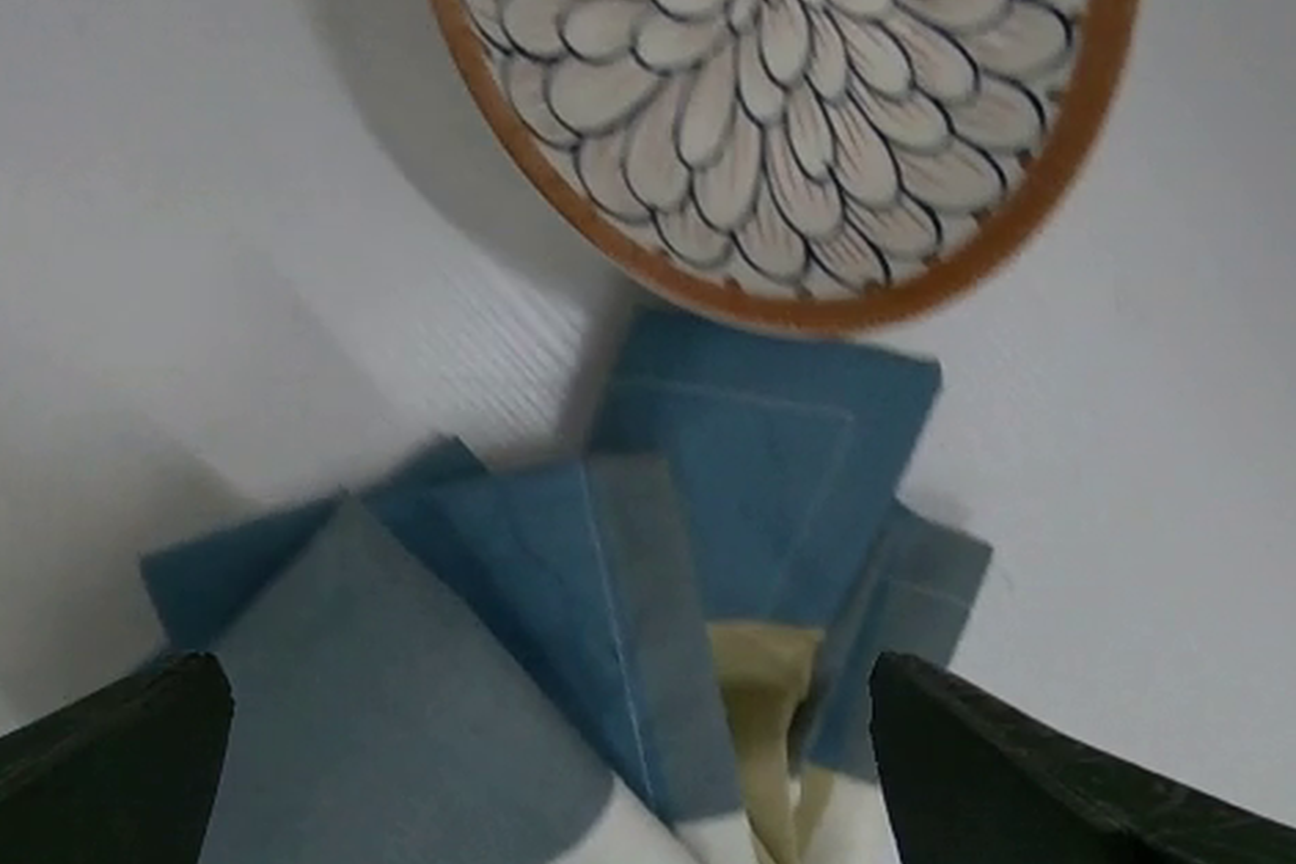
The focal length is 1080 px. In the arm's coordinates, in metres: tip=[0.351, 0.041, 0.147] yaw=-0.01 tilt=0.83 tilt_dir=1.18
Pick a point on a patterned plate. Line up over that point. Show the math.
Patterned plate: at (810, 100)
Spot straight below the gripper: (421, 594)
Offset right in the image ≈ 0.122 m
Offset up in the image ≈ 0.119 m
Image right, in the arm's axes = (cos(yaw), sin(yaw)) = (cos(-0.01), sin(-0.01)) = (1.000, -0.010)
Image up, in the arm's axes = (-sin(yaw), cos(yaw)) = (0.010, 1.000)
Move = offset right × image right + offset up × image up = 0.122 × (1.000, -0.010) + 0.119 × (0.010, 1.000) = (0.123, 0.118) m
Goal = tip + move = (0.351, 0.041) + (0.123, 0.118) = (0.474, 0.159) m
Length of the move = √(0.123² + 0.118²) = 0.170 m
Lined up already (within 0.02 m)? 0.170 ≥ 0.02, so no
